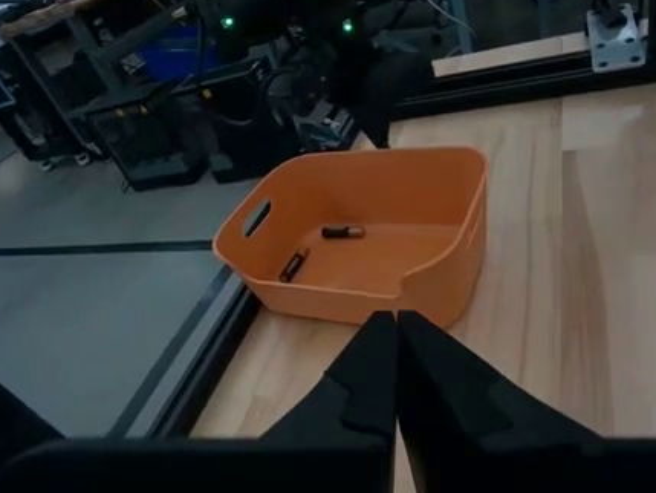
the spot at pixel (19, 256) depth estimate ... 2.9m
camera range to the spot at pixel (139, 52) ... 3.6m
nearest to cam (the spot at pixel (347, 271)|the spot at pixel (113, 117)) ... the spot at pixel (347, 271)
